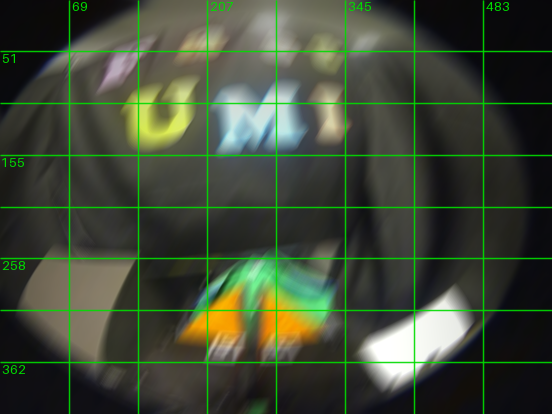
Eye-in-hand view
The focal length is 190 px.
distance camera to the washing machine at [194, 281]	286 millimeters
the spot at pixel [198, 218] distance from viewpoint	792 millimeters
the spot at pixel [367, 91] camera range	732 millimeters
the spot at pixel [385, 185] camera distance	780 millimeters
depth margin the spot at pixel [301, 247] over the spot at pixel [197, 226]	237 millimeters
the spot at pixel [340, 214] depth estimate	1053 millimeters
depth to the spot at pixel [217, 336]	65 millimeters
